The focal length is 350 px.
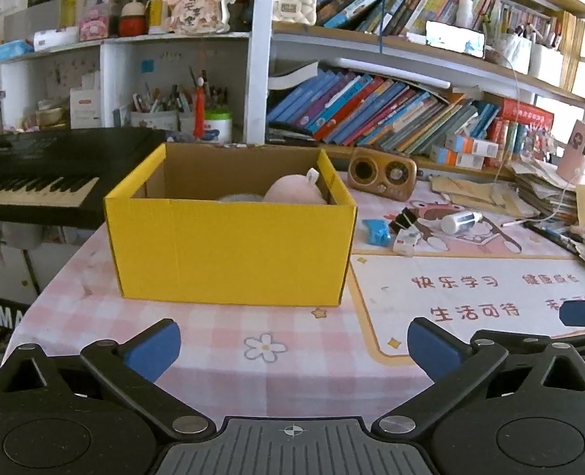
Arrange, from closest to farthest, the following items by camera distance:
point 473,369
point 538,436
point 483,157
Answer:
point 538,436 → point 473,369 → point 483,157

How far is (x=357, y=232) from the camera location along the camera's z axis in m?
0.53

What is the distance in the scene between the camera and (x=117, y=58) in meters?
0.79

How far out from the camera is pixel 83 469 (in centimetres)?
4.2

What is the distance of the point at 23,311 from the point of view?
0.78 m

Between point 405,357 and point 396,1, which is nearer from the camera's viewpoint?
point 405,357

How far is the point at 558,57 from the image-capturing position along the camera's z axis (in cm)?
64.6

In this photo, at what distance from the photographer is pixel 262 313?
0.35 metres

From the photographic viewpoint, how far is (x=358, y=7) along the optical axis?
0.68 meters

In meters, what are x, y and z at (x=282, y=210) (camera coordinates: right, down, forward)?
(-0.009, -0.024, 0.311)

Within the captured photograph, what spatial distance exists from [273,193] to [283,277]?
0.11 m

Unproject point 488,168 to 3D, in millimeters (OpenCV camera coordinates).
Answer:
(534, -188, 843)

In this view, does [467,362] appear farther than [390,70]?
No

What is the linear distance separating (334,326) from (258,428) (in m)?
0.29

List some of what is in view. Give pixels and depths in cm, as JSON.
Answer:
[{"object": "yellow cardboard box", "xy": [230, 250], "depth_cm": 32.7}, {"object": "pink plush", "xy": [294, 191], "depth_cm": 39.9}, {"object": "black keyboard", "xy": [6, 184], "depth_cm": 56.6}]

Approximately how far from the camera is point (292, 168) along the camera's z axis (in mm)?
504

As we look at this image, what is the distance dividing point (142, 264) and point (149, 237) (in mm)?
34

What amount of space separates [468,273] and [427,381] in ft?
0.70
